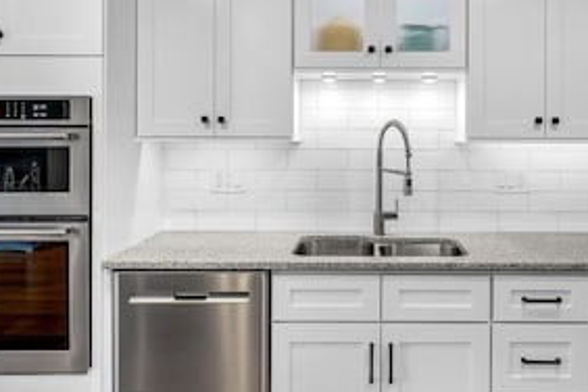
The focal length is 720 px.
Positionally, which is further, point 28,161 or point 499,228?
point 499,228

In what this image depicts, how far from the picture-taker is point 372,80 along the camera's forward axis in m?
3.28

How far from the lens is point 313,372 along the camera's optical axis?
9.16 feet

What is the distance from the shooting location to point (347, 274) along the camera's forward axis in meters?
2.75

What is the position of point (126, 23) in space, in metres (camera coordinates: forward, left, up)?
(3.01, 0.68, 0.71)

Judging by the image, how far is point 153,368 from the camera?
2.83m

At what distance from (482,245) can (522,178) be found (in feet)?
1.55

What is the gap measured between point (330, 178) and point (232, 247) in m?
0.63

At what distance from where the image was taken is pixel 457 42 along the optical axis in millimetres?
2984

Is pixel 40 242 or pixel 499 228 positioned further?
pixel 499 228

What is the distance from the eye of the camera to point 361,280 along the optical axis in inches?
108

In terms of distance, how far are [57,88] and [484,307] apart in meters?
1.81

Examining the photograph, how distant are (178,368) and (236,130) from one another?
3.25 feet

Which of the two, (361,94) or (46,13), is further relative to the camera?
(361,94)

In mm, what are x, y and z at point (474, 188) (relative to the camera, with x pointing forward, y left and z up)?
(3348, -861, 36)

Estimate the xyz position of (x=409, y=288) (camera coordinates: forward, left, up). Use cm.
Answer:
(273, -45, -35)

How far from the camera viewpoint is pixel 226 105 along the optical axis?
311 centimetres

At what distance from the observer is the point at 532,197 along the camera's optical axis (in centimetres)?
331

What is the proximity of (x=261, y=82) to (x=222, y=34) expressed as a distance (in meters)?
0.27

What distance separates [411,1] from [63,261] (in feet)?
5.72

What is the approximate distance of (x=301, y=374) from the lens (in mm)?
2797
